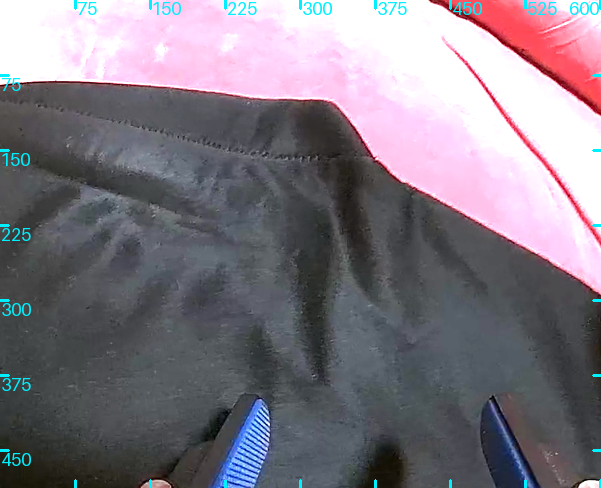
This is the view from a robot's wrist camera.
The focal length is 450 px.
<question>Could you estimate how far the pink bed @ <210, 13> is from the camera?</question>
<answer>0.301 m</answer>
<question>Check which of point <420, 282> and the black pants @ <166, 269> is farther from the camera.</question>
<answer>Point <420, 282></answer>
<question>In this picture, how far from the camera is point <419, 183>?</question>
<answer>0.271 m</answer>
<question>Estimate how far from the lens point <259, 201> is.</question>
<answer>0.192 m</answer>
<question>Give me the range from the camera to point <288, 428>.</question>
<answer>0.142 m</answer>
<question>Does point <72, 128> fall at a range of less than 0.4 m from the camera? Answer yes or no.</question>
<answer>Yes</answer>
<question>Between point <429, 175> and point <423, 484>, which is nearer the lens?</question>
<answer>Point <423, 484></answer>
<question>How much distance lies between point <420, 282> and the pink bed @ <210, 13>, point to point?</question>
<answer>0.250 m</answer>
